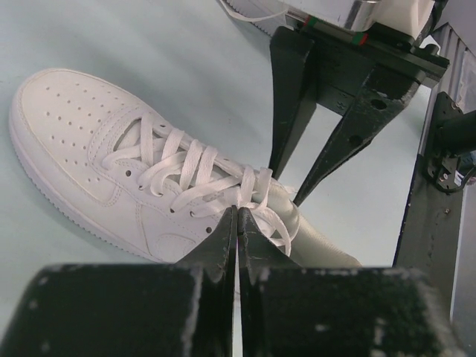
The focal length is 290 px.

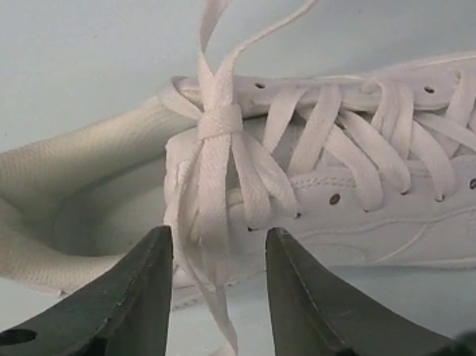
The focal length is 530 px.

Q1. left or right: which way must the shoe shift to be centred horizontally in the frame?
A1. left

